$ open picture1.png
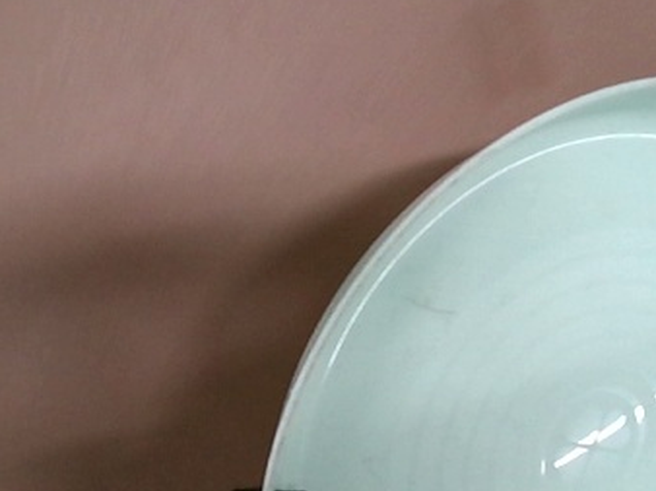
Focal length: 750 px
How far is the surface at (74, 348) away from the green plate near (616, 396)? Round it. 14cm
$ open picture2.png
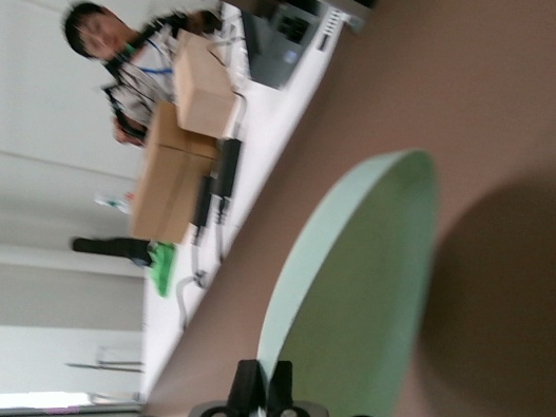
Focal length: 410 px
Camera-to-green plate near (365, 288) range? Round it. 22cm
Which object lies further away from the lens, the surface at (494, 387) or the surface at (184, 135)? The surface at (184, 135)
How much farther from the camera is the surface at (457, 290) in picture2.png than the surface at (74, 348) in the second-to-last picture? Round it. 5cm
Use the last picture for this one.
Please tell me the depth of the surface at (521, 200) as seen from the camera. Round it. 23cm
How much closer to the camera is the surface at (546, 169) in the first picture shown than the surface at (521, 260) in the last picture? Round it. 6cm
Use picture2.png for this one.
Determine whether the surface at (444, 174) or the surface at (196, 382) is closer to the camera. The surface at (444, 174)
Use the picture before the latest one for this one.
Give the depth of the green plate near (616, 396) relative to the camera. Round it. 18cm
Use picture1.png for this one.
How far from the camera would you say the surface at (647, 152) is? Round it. 17cm
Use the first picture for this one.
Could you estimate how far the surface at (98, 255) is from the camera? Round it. 20cm
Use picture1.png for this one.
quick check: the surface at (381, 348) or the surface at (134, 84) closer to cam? The surface at (381, 348)
